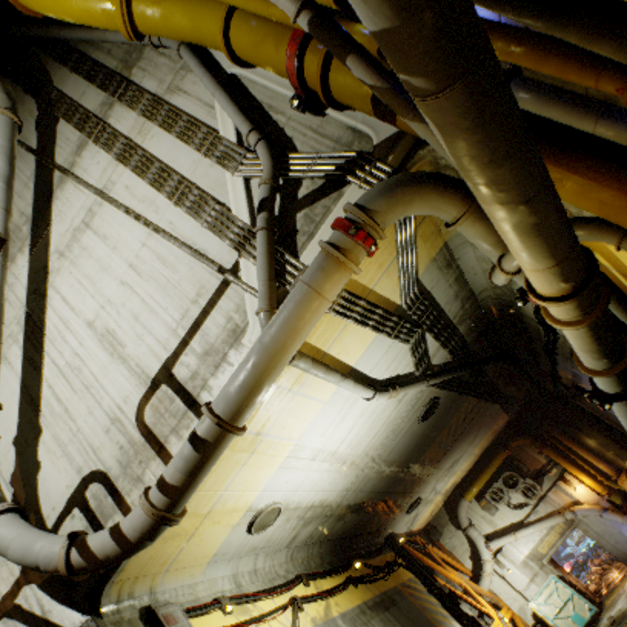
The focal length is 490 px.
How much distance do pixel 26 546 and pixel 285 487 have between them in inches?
175

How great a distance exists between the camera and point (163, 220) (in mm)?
8660

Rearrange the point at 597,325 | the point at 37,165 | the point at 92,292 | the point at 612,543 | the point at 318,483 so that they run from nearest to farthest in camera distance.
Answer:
1. the point at 597,325
2. the point at 92,292
3. the point at 318,483
4. the point at 37,165
5. the point at 612,543

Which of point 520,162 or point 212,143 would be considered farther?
point 212,143

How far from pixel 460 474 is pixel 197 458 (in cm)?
1730

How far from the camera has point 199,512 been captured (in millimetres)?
7716

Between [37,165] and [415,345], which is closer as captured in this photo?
[415,345]

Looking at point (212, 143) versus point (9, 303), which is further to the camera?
point (9, 303)

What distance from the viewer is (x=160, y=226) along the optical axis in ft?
28.4

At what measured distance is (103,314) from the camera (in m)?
8.68

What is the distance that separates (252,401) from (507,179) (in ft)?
13.1

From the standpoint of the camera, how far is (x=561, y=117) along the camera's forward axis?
4.52 meters

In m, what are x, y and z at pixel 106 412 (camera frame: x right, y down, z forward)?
(-3.32, 1.63, 7.92)

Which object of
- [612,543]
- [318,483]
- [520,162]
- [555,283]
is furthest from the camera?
[612,543]

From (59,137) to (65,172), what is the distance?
4.21 feet

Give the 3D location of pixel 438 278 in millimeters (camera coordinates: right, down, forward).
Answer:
(2343, -596, 9194)

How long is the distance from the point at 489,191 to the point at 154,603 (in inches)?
305

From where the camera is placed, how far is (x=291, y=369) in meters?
7.41

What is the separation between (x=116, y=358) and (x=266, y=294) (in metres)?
3.23

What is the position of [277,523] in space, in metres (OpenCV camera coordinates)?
(-0.76, 4.50, 10.05)

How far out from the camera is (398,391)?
9.99 m

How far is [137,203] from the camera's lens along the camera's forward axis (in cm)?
913

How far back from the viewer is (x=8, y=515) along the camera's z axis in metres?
6.90
